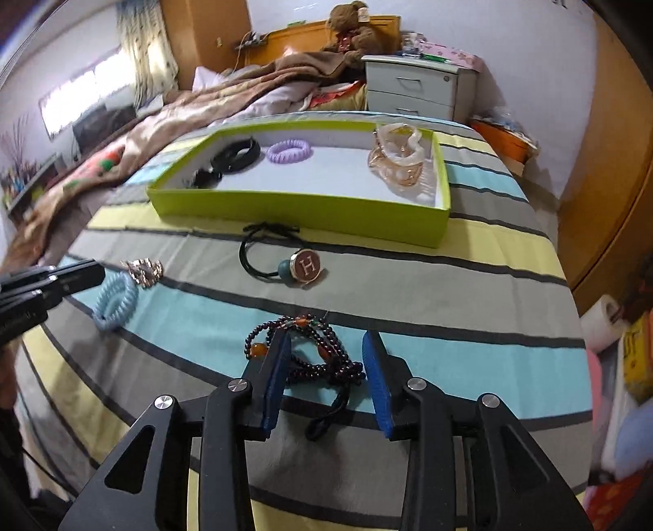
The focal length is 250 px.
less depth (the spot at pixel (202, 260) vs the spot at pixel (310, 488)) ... the spot at pixel (310, 488)
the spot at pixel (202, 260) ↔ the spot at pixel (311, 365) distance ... 11.6 cm
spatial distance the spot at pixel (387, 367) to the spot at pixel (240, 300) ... 9.9 cm
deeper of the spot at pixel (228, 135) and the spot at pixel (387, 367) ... the spot at pixel (228, 135)
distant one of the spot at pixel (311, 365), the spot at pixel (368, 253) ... the spot at pixel (368, 253)
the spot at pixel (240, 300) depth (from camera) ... 14.9 cm
